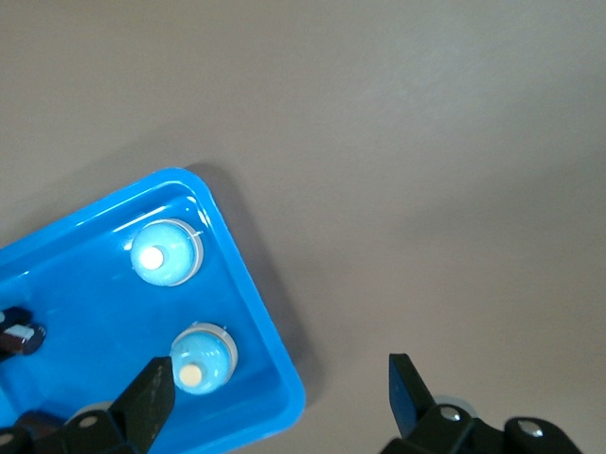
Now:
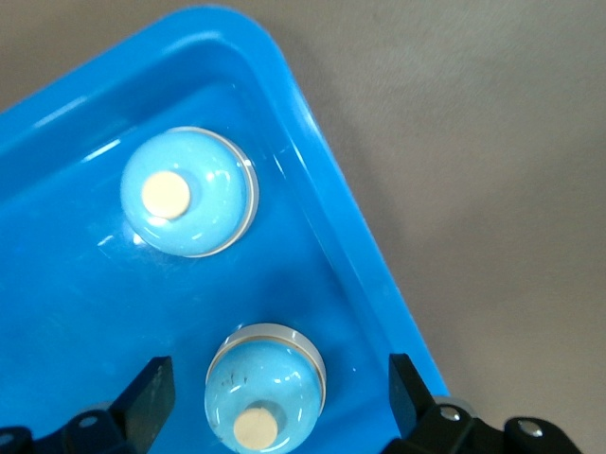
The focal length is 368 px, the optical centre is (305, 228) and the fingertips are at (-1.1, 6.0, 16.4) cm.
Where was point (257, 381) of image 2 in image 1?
[193, 352]
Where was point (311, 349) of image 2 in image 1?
[228, 338]
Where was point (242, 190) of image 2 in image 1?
[191, 251]
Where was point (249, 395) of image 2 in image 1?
[189, 358]
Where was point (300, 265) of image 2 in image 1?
[224, 291]
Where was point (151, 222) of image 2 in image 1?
[144, 271]
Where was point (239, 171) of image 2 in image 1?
[189, 242]
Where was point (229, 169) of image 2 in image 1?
[184, 241]
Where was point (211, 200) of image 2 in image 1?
[174, 258]
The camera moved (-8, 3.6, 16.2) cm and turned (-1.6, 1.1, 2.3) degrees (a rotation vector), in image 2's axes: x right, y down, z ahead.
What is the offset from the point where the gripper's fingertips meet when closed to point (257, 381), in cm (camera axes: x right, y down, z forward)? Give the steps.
Same point in image 1: (193, 352)
Lens distortion: small
Corrected for the turn = (193, 352) rotated by (1.6, -1.1, -2.3) degrees = (191, 346)
Parallax in x = 191 - 257 = -66 px
Pixels from centre = 191 - 305 = -114 px
Depth = (focal length * move right - pixels from centre * move ahead) / parallax = (368 * (-8) - (-114) * 16.2) / (-66) = (-2944 - (-1846.8)) / (-66) = -1097.2 / (-66) = 16.6 cm
Right of the camera = (x - centre x) * depth / focal length = (257 - 305) * 16.6 / 368 = -2.2 cm
Down from the camera = (y - centre y) * depth / focal length = (381 - 228) * 16.6 / 368 = 6.9 cm
Offset = (right, down, depth) - fingertips = (-2.2, 6.9, 16.6) - (-1.1, 6.0, 16.4) = (-1.1, 0.9, 0.2) cm
Between the fingers? yes
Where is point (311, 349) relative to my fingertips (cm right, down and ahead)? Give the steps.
Same point in image 1: (228, 338)
Lens distortion: small
Corrected for the turn = (228, 338) rotated by (1.6, -1.1, -2.3) degrees = (226, 330)
Parallax in x = 226 - 311 = -85 px
Pixels from centre = 226 - 305 = -79 px
Depth = (focal length * move right - pixels from centre * move ahead) / parallax = (368 * (-8) - (-79) * 16.2) / (-85) = (-2944 - (-1279.8)) / (-85) = -1664.2 / (-85) = 19.6 cm
Right of the camera = (x - centre x) * depth / focal length = (311 - 305) * 19.6 / 368 = 0.3 cm
Down from the camera = (y - centre y) * depth / focal length = (349 - 228) * 19.6 / 368 = 6.4 cm
Offset = (right, down, depth) - fingertips = (0.3, 6.4, 19.6) - (-1.1, 6.0, 16.4) = (1.4, 0.4, 3.2) cm
Between the fingers? no
